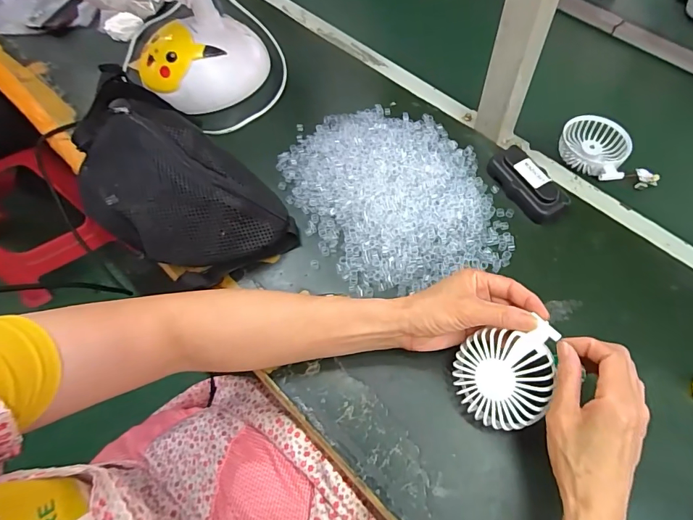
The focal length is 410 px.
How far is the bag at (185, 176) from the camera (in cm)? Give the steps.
Edges: (96, 89), (296, 248)
True span ≈ 29.1 cm
Span in pixels = √((296 − 96)² + (248 − 89)²) = 256 px
Distance = focal length × true span ÷ span in pixels = 410 × 29.1 ÷ 256 = 46.6 cm
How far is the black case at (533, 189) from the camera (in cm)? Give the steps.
Edges: (495, 154), (557, 216)
True span ≈ 10.8 cm
Span in pixels = √((557 − 495)² + (216 − 154)²) = 88 px
Distance = focal length × true span ÷ span in pixels = 410 × 10.8 ÷ 88 = 50.3 cm
